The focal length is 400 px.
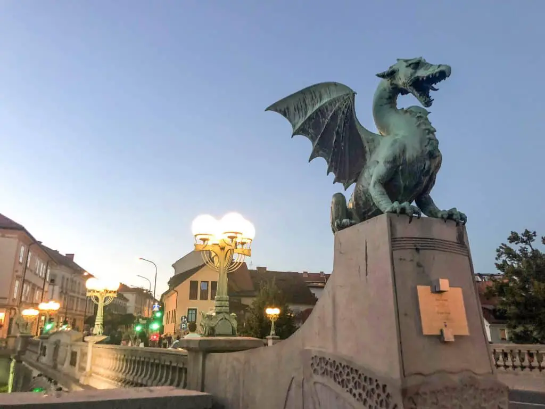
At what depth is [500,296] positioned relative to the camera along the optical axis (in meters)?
17.9

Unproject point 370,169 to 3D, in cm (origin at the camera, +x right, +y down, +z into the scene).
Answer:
(99, -35, 406)

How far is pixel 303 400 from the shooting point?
3348 millimetres

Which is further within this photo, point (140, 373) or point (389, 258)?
point (140, 373)

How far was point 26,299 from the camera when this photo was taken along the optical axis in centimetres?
4241

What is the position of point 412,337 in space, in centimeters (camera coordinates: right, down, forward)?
(96, 91, 276)

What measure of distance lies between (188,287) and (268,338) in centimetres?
2327

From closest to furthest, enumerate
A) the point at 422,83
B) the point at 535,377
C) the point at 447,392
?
the point at 447,392 < the point at 422,83 < the point at 535,377

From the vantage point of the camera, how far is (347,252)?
3.43 metres

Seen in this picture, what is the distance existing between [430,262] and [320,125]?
240 centimetres

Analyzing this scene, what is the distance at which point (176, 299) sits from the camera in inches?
1668

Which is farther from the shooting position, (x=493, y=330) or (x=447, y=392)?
(x=493, y=330)

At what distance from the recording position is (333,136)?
15.8ft

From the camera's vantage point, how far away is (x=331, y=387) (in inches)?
122

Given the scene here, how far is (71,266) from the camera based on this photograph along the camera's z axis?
62.3 metres

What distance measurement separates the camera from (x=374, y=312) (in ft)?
9.65

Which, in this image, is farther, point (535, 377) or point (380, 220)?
point (535, 377)

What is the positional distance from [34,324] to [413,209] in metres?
53.2

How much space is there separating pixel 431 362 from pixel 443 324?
30 cm

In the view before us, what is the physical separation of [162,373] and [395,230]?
5172mm

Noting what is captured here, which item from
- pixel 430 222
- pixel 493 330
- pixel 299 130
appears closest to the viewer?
pixel 430 222

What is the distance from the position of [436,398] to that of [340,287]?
42.0 inches

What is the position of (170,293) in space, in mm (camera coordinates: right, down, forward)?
(-12138, 10562, 47625)
